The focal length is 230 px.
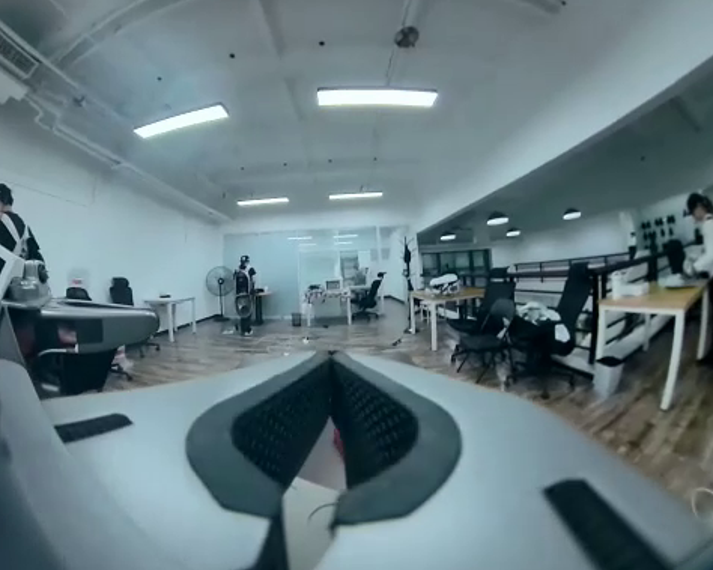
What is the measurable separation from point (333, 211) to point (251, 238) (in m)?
2.22

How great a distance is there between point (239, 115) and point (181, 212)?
280.3cm

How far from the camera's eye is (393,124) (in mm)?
3101

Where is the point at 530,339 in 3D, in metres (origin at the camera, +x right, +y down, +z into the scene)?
(1.505, 0.512, 1.769)

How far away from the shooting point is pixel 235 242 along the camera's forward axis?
5.36m

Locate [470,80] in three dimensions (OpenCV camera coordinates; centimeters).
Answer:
(155.3, -252.1, 207.4)

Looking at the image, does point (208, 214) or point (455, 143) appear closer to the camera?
point (455, 143)

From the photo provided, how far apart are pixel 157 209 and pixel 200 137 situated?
5.695 feet

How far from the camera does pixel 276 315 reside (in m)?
5.50

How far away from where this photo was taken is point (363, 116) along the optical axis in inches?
113.39

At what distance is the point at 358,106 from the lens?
2.66 meters

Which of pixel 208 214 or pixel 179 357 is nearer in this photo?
pixel 179 357

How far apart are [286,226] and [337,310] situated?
245.8 centimetres

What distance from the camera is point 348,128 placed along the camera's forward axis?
316.0 centimetres

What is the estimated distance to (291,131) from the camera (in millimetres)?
3084

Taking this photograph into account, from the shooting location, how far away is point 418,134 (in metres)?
3.40

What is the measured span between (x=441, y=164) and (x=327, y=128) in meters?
2.26

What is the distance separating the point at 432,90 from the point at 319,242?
14.048 ft

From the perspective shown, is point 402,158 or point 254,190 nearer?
point 402,158

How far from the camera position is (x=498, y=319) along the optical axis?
242.2 cm

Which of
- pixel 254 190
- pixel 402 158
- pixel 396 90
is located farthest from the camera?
pixel 254 190

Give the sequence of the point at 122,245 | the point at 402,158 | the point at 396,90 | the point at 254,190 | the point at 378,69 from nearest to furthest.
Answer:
1. the point at 396,90
2. the point at 378,69
3. the point at 122,245
4. the point at 402,158
5. the point at 254,190

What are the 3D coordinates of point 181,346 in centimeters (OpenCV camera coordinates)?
(-279.5, 111.1, 309.8)
